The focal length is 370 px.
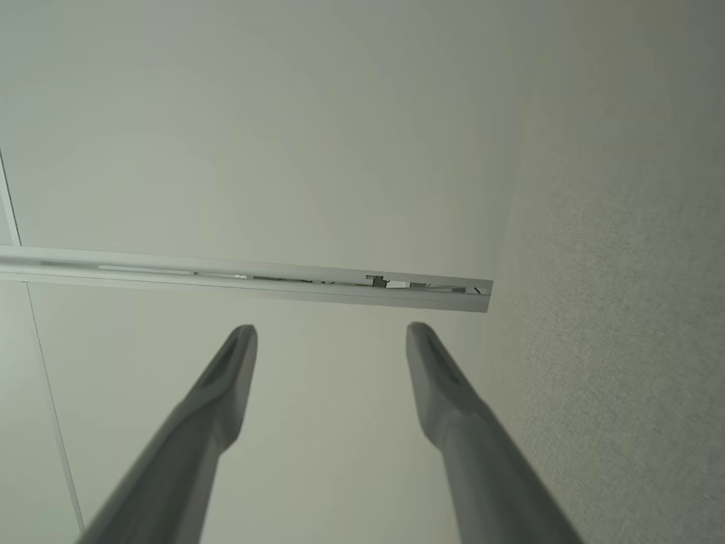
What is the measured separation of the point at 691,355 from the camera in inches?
6.72

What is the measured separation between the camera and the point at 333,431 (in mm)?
684

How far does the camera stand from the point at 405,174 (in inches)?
21.98

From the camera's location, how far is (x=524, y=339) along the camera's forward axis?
0.345 meters

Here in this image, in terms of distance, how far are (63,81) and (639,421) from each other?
0.740m

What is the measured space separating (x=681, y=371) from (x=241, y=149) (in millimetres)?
537

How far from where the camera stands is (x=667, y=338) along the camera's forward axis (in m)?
0.184

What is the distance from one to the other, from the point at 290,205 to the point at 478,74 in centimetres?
32.4

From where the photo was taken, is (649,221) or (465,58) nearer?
(649,221)

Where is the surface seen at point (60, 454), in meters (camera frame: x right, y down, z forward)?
(-0.613, 0.372, 0.687)

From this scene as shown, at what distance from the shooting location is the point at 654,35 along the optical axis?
0.665ft

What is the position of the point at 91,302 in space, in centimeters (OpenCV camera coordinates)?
(-47.4, 5.4, 60.6)

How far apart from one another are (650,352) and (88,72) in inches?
27.28

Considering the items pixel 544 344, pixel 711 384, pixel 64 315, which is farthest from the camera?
pixel 64 315

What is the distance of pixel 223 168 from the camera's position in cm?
54.7

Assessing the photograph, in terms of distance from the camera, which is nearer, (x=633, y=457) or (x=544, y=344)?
(x=633, y=457)

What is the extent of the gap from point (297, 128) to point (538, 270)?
0.379 m

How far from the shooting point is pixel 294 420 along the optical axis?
68.1 cm

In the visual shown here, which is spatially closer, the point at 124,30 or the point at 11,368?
the point at 124,30

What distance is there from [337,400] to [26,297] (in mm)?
589

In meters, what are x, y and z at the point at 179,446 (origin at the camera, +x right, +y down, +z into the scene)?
(-0.033, 0.032, 0.064)

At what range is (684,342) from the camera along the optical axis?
17.4cm

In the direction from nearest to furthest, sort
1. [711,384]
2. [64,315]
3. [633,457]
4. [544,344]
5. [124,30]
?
[711,384]
[633,457]
[544,344]
[124,30]
[64,315]
